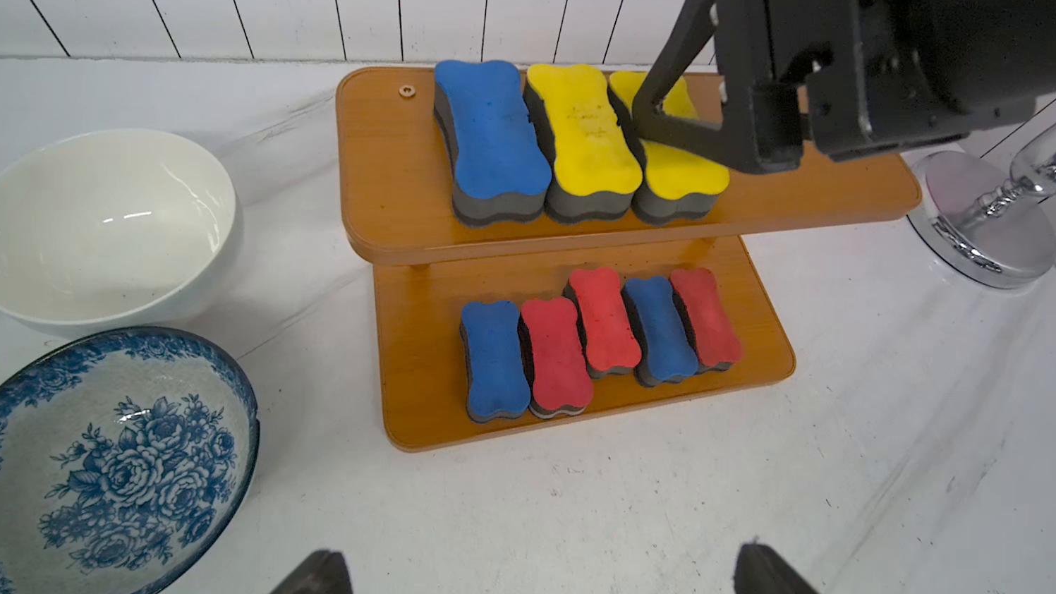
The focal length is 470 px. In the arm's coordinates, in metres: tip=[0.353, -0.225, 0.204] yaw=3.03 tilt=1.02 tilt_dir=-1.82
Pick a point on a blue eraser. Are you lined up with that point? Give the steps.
Blue eraser: at (497, 384)
Where the gripper would land if it went straight down: (453, 584)
Gap right in the image ≈ 0.016 m
Gap up in the image ≈ 0.095 m
Image right, in the arm's axes = (cos(yaw), sin(yaw)) = (cos(3.03), sin(3.03)) = (-0.994, 0.111)
Image up, in the arm's axes = (-sin(yaw), cos(yaw)) = (-0.111, -0.994)
Move = gap right · image right + gap up · image up = 0.016 · (-0.994, 0.111) + 0.095 · (-0.111, -0.994) = (-0.026, -0.093) m
New position = tip + move = (0.353, -0.225) + (-0.026, -0.093) = (0.327, -0.318) m
Length of the move = √((-0.026)² + (-0.093)²) = 0.097 m
Lined up (within 0.02 m)? 0.097 ≥ 0.02, so no
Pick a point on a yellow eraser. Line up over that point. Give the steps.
Yellow eraser: at (596, 164)
Where the gripper would land if it went straight down: (453, 584)
Gap right in the image ≈ 0.033 m
Gap up in the image ≈ 0.135 m
Image right, in the arm's axes = (cos(yaw), sin(yaw)) = (cos(3.03), sin(3.03)) = (-0.994, 0.111)
Image up, in the arm's axes = (-sin(yaw), cos(yaw)) = (-0.111, -0.994)
Move = gap right · image right + gap up · image up = 0.033 · (-0.994, 0.111) + 0.135 · (-0.111, -0.994) = (-0.048, -0.131) m
New position = tip + move = (0.353, -0.225) + (-0.048, -0.131) = (0.305, -0.356) m
Length of the move = √((-0.048)² + (-0.131)²) = 0.140 m
Already lined up (within 0.02 m)? 0.140 ≥ 0.02, so no
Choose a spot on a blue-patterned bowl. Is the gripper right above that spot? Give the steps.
Blue-patterned bowl: at (92, 475)
Where the gripper would land if it went straight down: (453, 584)
Gap right in the image ≈ -0.183 m
Gap up in the image ≈ 0.043 m
Image right, in the arm's axes = (cos(yaw), sin(yaw)) = (cos(3.03), sin(3.03)) = (-0.994, 0.111)
Image up, in the arm's axes = (-sin(yaw), cos(yaw)) = (-0.111, -0.994)
Move = gap right · image right + gap up · image up = -0.183 · (-0.994, 0.111) + 0.043 · (-0.111, -0.994) = (0.177, -0.063) m
New position = tip + move = (0.353, -0.225) + (0.177, -0.063) = (0.530, -0.288) m
Length of the move = √(0.177² + (-0.063)²) = 0.188 m
Lined up (within 0.02 m)? 0.188 ≥ 0.02, so no
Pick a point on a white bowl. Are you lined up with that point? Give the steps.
White bowl: at (102, 231)
Where the gripper would land if it went straight down: (453, 584)
Gap right in the image ≈ -0.223 m
Gap up in the image ≈ 0.171 m
Image right, in the arm's axes = (cos(yaw), sin(yaw)) = (cos(3.03), sin(3.03)) = (-0.994, 0.111)
Image up, in the arm's axes = (-sin(yaw), cos(yaw)) = (-0.111, -0.994)
Move = gap right · image right + gap up · image up = -0.223 · (-0.994, 0.111) + 0.171 · (-0.111, -0.994) = (0.203, -0.195) m
New position = tip + move = (0.353, -0.225) + (0.203, -0.195) = (0.556, -0.420) m
Length of the move = √(0.203² + (-0.195)²) = 0.281 m
Lined up (within 0.02 m)? 0.281 ≥ 0.02, so no
